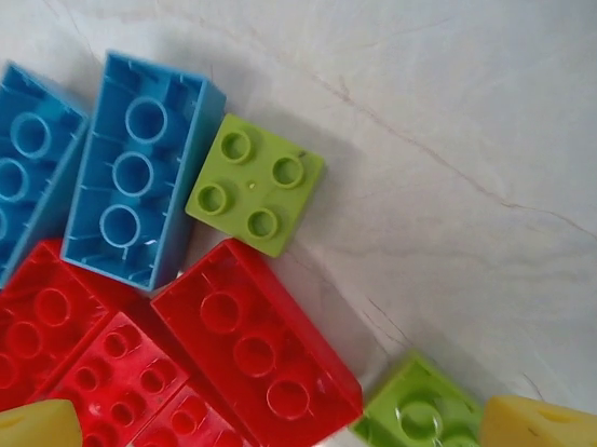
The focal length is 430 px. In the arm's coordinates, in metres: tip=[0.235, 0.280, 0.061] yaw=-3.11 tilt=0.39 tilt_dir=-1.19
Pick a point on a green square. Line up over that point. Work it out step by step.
Green square: at (258, 178)
Where the gripper would land: (292, 369)
Gap right in the image ≈ -0.009 m
Gap up in the image ≈ 0.056 m
Image right, in the arm's axes = (cos(yaw), sin(yaw)) = (cos(-3.11), sin(-3.11)) = (-1.000, -0.032)
Image up, in the arm's axes = (-sin(yaw), cos(yaw)) = (0.032, -1.000)
Move = gap right × image right + gap up × image up = -0.009 × (-1.000, -0.032) + 0.056 × (0.032, -1.000) = (0.011, -0.056) m
Target = tip + move = (0.235, 0.280) + (0.011, -0.056) = (0.246, 0.224) m
Length of the move = √(0.011² + (-0.056)²) = 0.057 m
Already lined up (within 0.02 m)? 0.057 ≥ 0.02, so no
